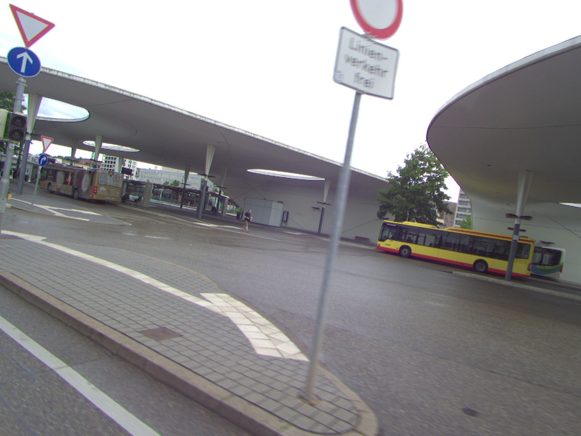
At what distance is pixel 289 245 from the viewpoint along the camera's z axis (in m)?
22.3

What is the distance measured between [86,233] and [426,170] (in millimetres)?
27629

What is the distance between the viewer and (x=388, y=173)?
112 feet

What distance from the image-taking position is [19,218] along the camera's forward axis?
1432 cm

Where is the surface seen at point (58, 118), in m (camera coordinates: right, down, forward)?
(-25.89, -10.64, 41.90)

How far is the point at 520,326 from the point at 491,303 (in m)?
3.36

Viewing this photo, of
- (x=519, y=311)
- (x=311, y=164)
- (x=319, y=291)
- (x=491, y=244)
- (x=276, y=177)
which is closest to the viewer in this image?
(x=319, y=291)

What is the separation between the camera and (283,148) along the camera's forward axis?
104 ft

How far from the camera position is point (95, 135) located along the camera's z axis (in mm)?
42913

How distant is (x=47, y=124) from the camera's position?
43564 millimetres

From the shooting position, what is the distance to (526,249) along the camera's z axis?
27.4 m

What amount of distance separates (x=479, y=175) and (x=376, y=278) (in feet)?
55.1

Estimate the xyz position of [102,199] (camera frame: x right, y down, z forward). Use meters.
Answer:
(-16.92, -1.57, 33.40)

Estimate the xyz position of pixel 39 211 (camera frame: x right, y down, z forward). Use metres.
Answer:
(-11.83, -0.28, 17.57)

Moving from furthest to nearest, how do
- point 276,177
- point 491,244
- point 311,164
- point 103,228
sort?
point 276,177, point 311,164, point 491,244, point 103,228

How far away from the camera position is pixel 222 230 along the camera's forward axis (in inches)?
983

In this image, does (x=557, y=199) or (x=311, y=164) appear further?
(x=311, y=164)

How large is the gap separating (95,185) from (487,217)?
134 ft

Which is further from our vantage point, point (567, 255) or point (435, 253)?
point (567, 255)

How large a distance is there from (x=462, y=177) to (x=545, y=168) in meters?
8.58

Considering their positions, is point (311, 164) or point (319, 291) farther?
point (311, 164)

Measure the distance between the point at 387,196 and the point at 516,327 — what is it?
27.6 m

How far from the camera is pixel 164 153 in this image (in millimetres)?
47238
